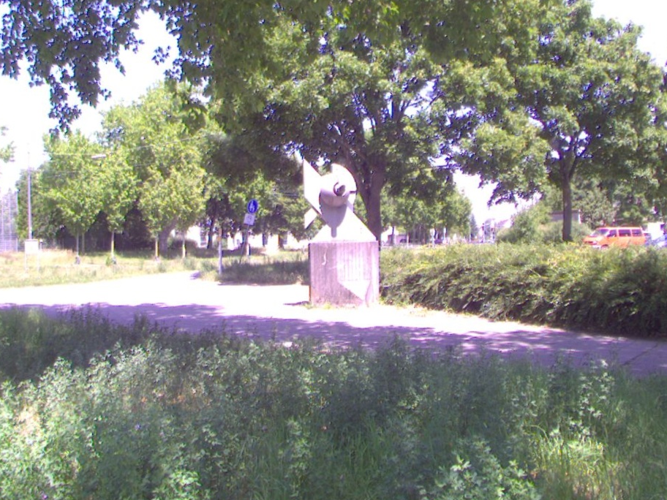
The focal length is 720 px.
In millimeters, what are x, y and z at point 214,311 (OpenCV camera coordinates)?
(-2721, 1347, 16158)

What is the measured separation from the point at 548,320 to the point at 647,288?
201 centimetres

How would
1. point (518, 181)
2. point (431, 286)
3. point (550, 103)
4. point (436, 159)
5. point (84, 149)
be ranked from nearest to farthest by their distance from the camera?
point (431, 286)
point (436, 159)
point (518, 181)
point (550, 103)
point (84, 149)

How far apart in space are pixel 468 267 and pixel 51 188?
186 feet

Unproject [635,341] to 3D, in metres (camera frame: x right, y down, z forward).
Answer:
(4.24, 1.25, 10.47)

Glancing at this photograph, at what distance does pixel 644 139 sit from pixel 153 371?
2482 cm

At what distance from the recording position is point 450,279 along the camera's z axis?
49.0ft

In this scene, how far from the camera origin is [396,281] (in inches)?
640

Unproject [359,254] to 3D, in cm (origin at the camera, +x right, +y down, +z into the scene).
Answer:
(56, 9, 1607)

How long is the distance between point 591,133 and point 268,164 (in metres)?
12.9

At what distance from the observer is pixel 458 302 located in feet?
47.5

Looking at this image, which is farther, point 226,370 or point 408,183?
point 408,183

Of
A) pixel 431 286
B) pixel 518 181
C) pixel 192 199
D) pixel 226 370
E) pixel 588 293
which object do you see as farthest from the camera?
pixel 192 199

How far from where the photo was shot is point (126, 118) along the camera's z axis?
64767mm

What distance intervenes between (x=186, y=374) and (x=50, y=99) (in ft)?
25.9

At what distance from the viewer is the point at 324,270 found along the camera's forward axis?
52.3 ft

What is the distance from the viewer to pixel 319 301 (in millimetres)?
15990

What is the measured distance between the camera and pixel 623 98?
28.2 m

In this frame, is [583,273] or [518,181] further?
[518,181]

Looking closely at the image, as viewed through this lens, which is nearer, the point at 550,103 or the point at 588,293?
the point at 588,293

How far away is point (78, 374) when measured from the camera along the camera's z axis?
20.8 ft

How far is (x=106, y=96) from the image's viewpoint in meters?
12.9

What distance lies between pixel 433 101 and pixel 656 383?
19124 mm
